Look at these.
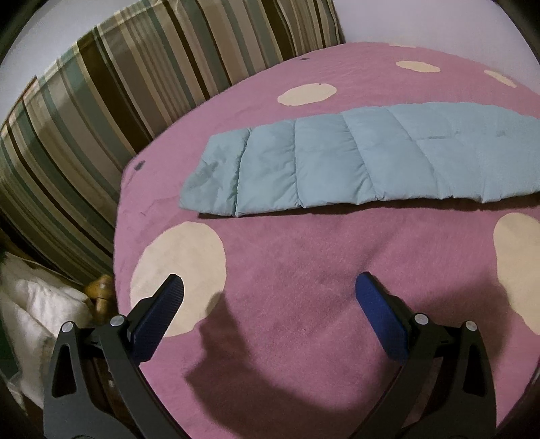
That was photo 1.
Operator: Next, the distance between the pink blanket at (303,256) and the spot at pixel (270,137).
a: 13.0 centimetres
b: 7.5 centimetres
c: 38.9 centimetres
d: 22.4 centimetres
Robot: a
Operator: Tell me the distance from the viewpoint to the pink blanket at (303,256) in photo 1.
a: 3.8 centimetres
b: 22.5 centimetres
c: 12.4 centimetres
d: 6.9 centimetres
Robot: c
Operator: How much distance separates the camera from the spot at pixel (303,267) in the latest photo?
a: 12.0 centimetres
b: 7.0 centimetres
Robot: a
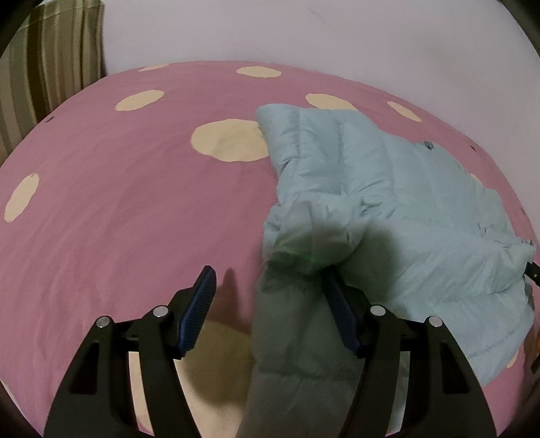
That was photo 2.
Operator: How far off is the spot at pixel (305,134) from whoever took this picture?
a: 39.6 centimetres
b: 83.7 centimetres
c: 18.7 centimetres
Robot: c
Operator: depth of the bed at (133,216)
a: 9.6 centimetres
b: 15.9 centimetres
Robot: b
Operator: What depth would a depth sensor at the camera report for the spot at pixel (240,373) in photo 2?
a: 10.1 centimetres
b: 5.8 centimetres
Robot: a
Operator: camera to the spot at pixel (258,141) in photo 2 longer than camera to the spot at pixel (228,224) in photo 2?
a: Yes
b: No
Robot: a
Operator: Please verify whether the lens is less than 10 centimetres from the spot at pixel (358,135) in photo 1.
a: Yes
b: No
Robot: b
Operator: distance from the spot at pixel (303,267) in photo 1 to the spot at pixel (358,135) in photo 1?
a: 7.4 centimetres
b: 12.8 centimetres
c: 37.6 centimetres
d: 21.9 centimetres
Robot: b
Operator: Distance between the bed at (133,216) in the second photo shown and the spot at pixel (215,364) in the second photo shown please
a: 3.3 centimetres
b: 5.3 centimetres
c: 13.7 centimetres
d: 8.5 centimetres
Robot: c
